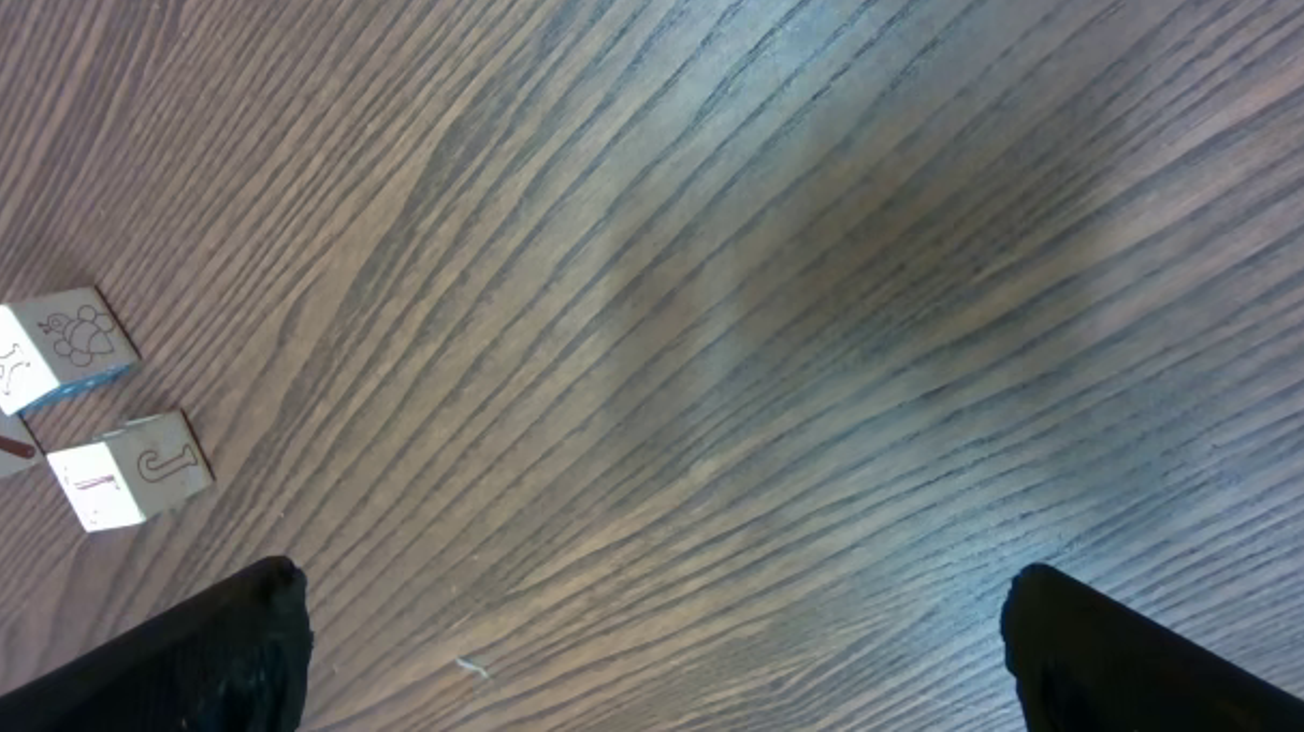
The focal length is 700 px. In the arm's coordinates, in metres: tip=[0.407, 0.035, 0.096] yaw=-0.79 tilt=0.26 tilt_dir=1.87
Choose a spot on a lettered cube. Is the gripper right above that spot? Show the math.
Lettered cube: pixel (127, 475)
Spot straight below the gripper: (761, 357)
Gap right in the picture: about -0.208 m
Gap up in the picture: about -0.051 m
Picture right, in the arm's axes = (cos(yaw), sin(yaw)) = (cos(-0.79), sin(-0.79)) = (0.704, -0.710)
Picture up, in the arm's axes = (-sin(yaw), cos(yaw)) = (0.710, 0.704)
Move = gap right * picture right + gap up * picture up = -0.208 * (0.704, -0.710) + (-0.051) * (0.710, 0.704) = (-0.183, 0.112) m
New position = tip + move = (0.407, 0.035) + (-0.183, 0.112) = (0.224, 0.147) m
Length of the move = sqrt((-0.183)^2 + 0.112^2) = 0.215 m
Lined up (within 0.02 m)? 0.215 >= 0.02, so no
